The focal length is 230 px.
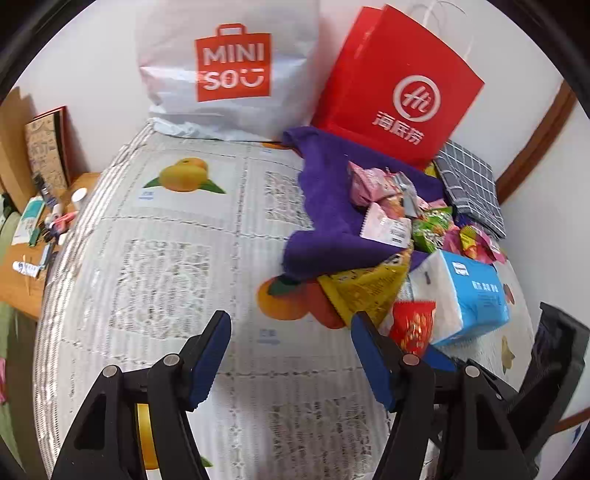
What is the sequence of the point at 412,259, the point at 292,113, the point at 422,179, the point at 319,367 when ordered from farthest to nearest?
the point at 422,179, the point at 292,113, the point at 412,259, the point at 319,367

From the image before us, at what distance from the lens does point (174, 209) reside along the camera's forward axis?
19.1cm

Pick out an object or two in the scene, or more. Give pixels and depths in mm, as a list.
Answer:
- white shopping bag (229, 67): 188 mm
- red paper bag (398, 85): 232 mm
- fruit-print tablecloth (177, 229): 181 mm

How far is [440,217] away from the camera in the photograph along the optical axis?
24.3 cm

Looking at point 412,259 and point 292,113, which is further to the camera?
point 292,113

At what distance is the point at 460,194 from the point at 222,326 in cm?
44.5

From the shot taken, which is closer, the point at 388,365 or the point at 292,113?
the point at 388,365

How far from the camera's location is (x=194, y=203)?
0.664 feet

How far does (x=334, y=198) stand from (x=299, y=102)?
0.157 metres

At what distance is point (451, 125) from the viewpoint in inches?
10.88

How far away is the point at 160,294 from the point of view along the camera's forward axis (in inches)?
5.84

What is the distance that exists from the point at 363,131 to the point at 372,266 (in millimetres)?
238

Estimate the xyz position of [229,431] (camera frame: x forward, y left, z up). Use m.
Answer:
(0.112, 0.041, -0.115)

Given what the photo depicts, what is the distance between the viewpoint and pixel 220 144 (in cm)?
26.9

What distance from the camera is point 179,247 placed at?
0.173 meters

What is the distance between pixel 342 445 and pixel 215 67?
1.273 feet

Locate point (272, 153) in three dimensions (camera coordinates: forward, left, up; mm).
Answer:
(289, 26, 142)

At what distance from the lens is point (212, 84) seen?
20.0 centimetres
